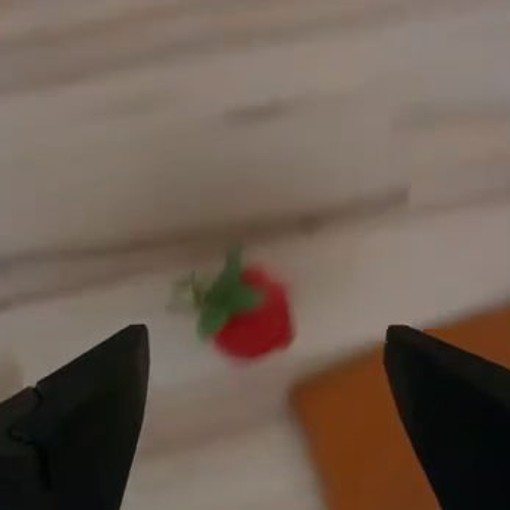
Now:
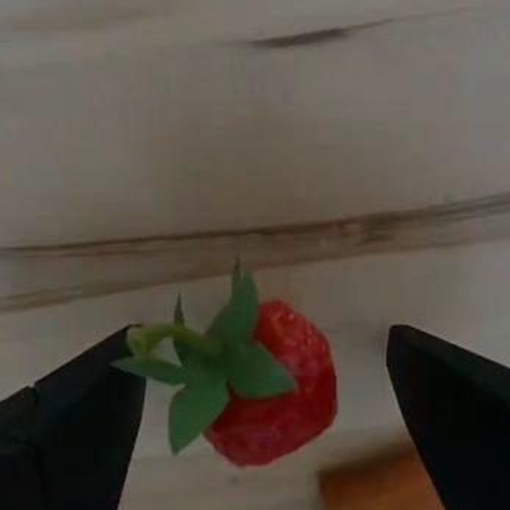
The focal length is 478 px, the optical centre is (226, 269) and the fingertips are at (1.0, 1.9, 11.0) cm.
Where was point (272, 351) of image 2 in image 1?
[254, 288]
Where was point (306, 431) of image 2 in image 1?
[277, 339]
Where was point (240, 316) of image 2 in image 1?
[234, 274]
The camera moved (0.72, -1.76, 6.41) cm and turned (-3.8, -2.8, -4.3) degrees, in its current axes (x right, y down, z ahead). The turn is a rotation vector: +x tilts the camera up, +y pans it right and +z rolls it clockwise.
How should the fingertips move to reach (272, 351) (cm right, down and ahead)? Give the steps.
Same point in image 1: (254, 288)
Lens distortion: small
With the camera's turn undone = (254, 288) rotated by (3.8, 2.8, 4.3) degrees = (277, 259)
Shift in y = 259 - 351 = -92 px
Pixels from centre = 259 - 269 = -10 px
Depth = (focal length * move down - pixels from centre * move ahead) / shift = (478 * (-1.76) - (-10) * 6.41) / (-92) = (-841.28 - (-64.1)) / (-92) = -777.18 / (-92) = 8.4 cm
Right of the camera = (x - centre x) * depth / focal length = (272 - 226) * 8.4 / 478 = 0.8 cm
Down from the camera = (y - centre y) * depth / focal length = (351 - 269) * 8.4 / 478 = 1.4 cm
Offset = (right, down, depth) - fingertips = (0.8, 1.4, 8.4) - (1.0, 1.9, 11.0) = (-0.2, -0.5, -2.6) cm
Would the fingertips close on that exact spot? maybe
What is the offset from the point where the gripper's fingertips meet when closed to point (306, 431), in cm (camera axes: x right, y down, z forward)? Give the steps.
Same point in image 1: (277, 339)
Lens distortion: small
With the camera's turn undone = (277, 339) rotated by (3.8, 2.8, 4.3) degrees = (296, 312)
Shift in y = 312 - 431 = -119 px
Pixels from centre = 312 - 269 = 43 px
Depth = (focal length * move down - pixels from centre * move ahead) / shift = (478 * (-1.76) - 43 * 6.41) / (-119) = (-841.28 - 275.63) / (-119) = -1116.91 / (-119) = 9.4 cm
Right of the camera = (x - centre x) * depth / focal length = (306 - 226) * 9.4 / 478 = 1.6 cm
Down from the camera = (y - centre y) * depth / focal length = (431 - 269) * 9.4 / 478 = 3.2 cm
Offset = (right, down, depth) - fingertips = (1.6, 3.2, 9.4) - (1.0, 1.9, 11.0) = (0.6, 1.3, -1.6) cm
Would the fingertips close on that exact spot? yes
